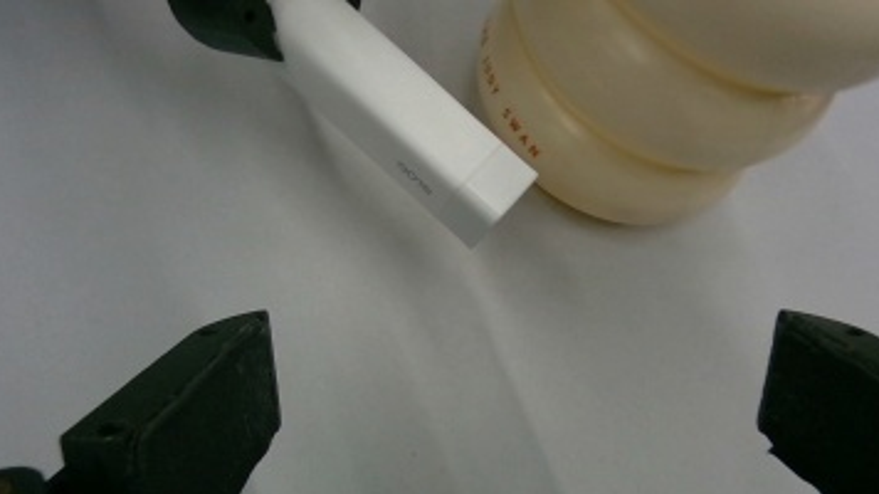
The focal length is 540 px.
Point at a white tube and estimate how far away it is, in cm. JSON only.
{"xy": [361, 82], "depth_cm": 12.0}
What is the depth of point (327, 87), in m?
0.12
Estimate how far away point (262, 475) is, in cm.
12.6
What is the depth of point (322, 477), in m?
0.13
